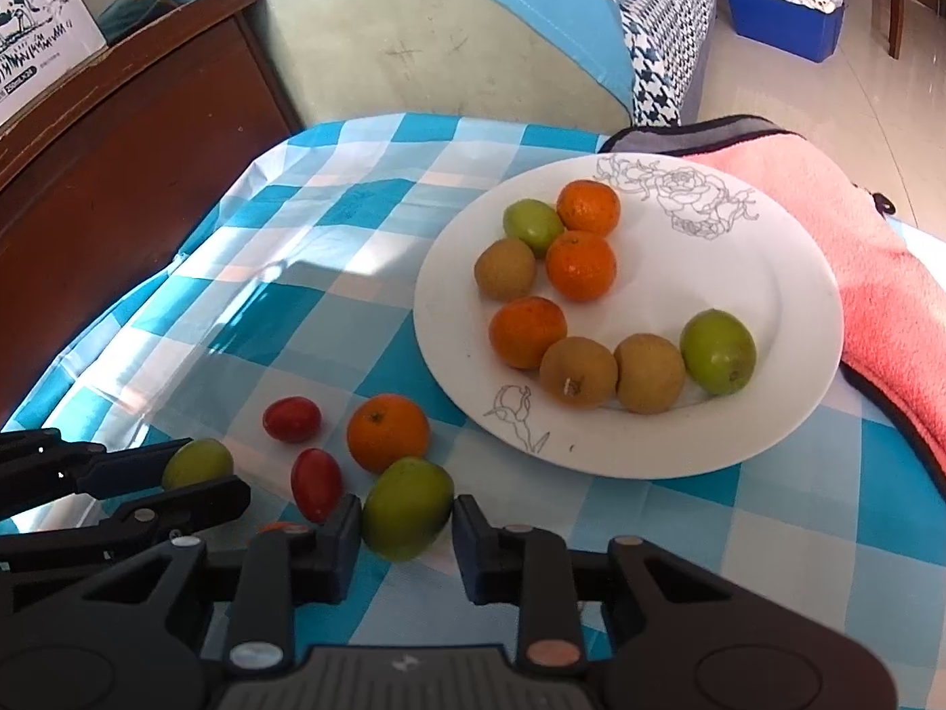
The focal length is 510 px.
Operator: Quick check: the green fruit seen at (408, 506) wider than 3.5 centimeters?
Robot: No
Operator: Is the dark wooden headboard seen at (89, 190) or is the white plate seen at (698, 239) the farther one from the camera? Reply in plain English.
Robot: Seen from the camera, of the dark wooden headboard seen at (89, 190) and the white plate seen at (698, 239) the further one is the dark wooden headboard.
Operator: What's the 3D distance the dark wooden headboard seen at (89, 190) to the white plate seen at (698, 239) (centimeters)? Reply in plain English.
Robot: The white plate seen at (698, 239) lies at a distance from the dark wooden headboard seen at (89, 190) of about 39.7 centimeters.
